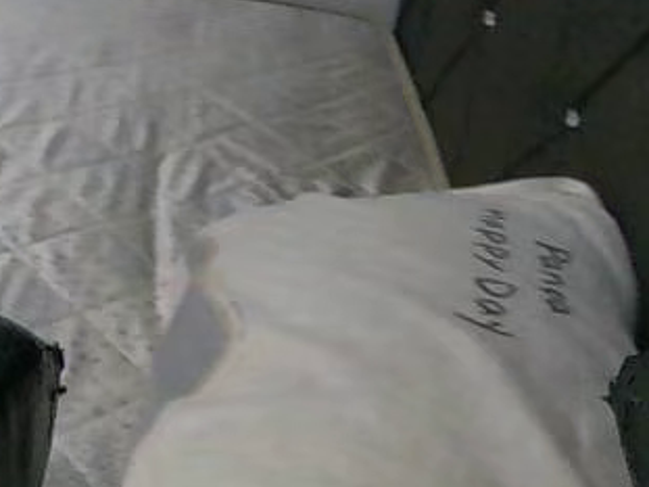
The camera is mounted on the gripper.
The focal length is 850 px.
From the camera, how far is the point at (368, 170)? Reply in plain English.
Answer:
Looking through the camera, the point at (368, 170) is about 37.8 inches away.
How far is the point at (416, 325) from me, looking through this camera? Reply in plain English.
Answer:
The photo places the point at (416, 325) at a depth of 17.9 inches.
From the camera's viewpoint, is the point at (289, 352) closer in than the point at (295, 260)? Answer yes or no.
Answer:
Yes.
